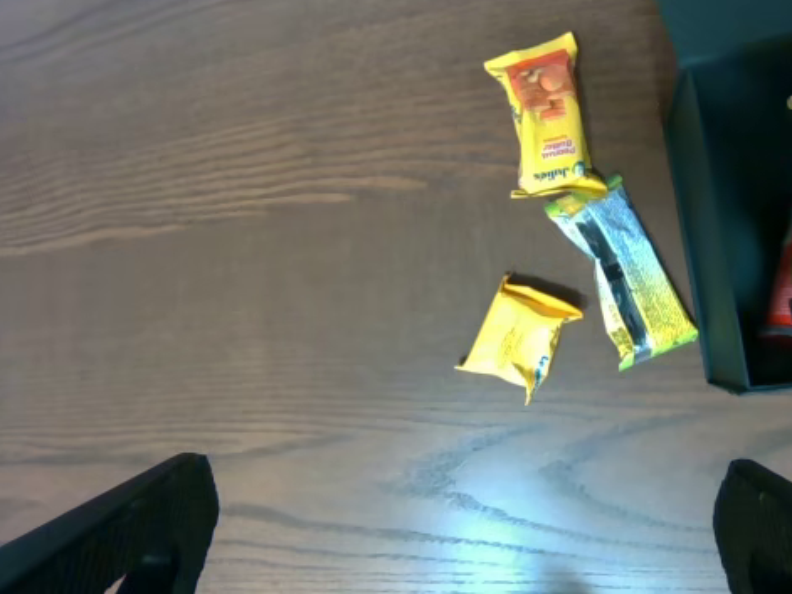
Of the orange-yellow packet @ (533, 71) and the small yellow packet @ (515, 342), the fingertips are closer to the small yellow packet.
